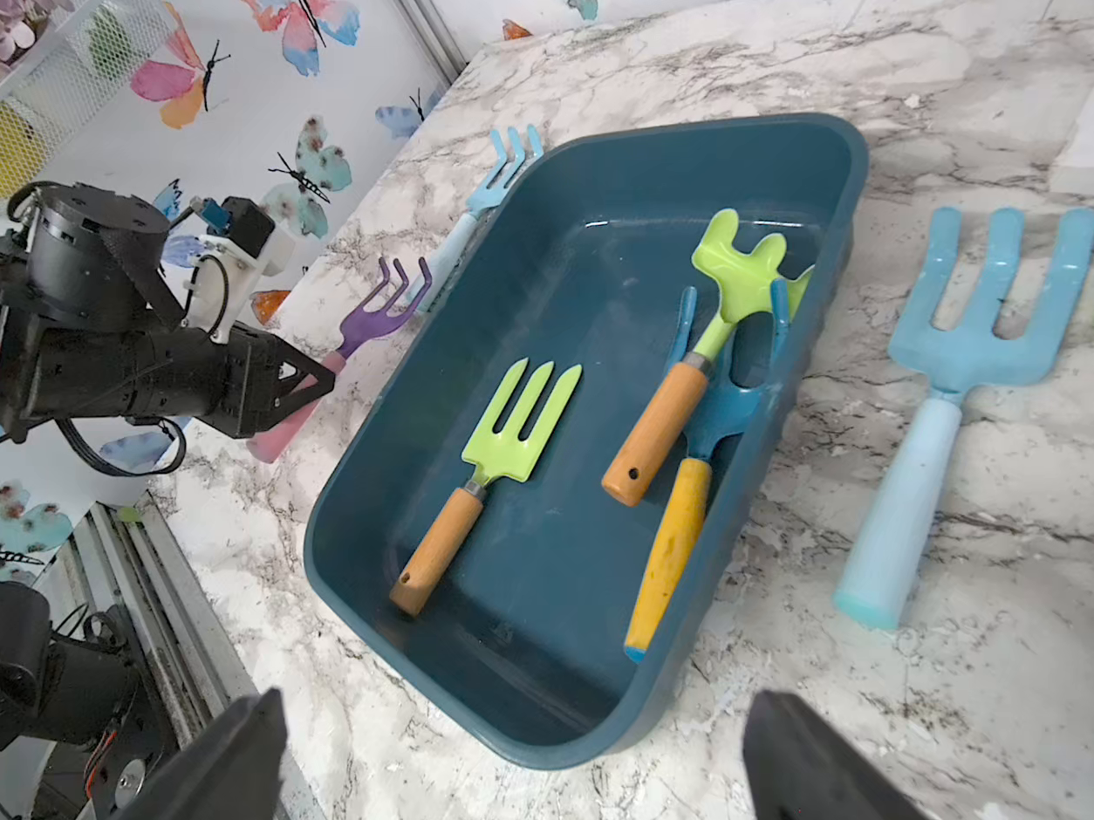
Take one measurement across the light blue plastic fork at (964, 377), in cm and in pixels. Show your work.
True span ≈ 20.4 cm
Opposite edges: (880, 628), (1020, 213)
Apparent span = sqrt((1020 - 880)^2 + (628 - 213)^2) = 438 px
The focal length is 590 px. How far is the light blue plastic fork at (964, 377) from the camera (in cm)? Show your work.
Distance from the camera = focal length * true span / apparent span = 590 * 20.4 / 438 = 27.5 cm
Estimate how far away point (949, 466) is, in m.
0.270
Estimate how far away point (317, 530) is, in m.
0.368
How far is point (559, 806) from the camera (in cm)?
28.4
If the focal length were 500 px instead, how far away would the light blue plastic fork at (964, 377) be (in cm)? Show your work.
Distance from the camera = focal length * true span / apparent span = 500 * 20.4 / 438 = 23.3 cm
